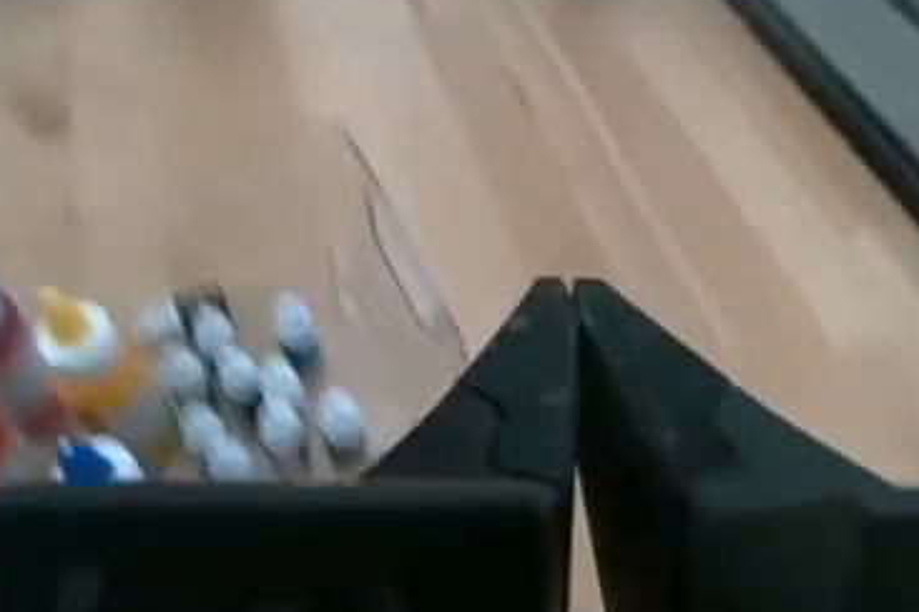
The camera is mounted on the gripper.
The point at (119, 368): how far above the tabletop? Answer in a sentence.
Relative to the tabletop, the height of the point at (119, 368) is 3.2 in.
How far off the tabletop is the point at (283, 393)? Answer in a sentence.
Measured up from the tabletop, the point at (283, 393) is at 1.5 in.
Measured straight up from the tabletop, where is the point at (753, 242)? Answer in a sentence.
Measured up from the tabletop, the point at (753, 242) is at 0.0 in.
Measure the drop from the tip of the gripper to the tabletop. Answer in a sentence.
The tool tip's height over the tabletop is 11.0 in.
